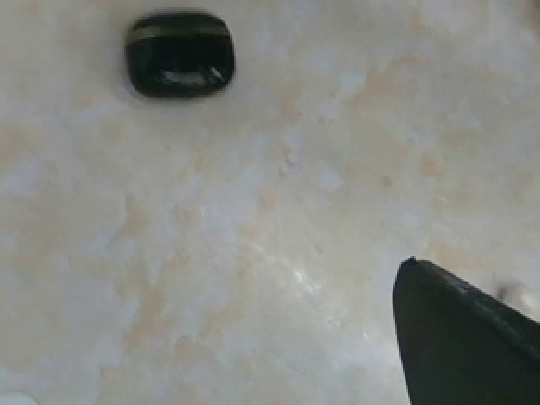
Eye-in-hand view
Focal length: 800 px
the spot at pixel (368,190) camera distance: 16.1 inches
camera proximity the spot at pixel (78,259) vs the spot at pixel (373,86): the spot at pixel (78,259)
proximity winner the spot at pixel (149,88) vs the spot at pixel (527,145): the spot at pixel (149,88)
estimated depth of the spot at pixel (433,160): 16.8 inches
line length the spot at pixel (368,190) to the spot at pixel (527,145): 3.8 inches
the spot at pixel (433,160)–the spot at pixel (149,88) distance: 6.0 inches
